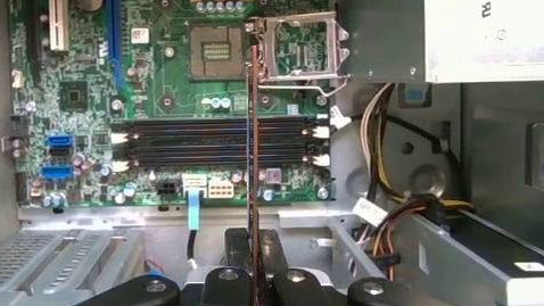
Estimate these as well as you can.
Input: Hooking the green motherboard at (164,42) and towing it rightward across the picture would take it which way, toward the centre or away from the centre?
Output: toward the centre
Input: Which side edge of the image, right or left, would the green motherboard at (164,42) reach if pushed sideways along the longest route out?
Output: right
